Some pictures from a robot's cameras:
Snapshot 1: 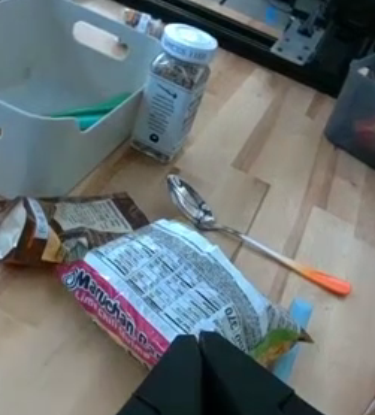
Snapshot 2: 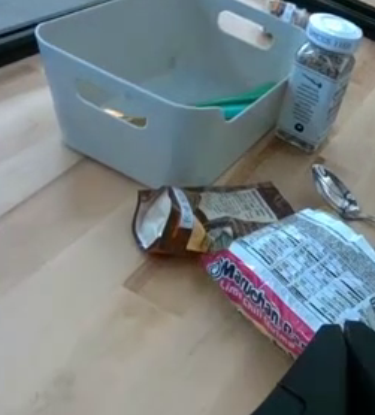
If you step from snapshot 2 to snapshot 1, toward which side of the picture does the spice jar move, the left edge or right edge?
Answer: Left edge
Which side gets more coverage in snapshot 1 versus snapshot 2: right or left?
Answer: Right
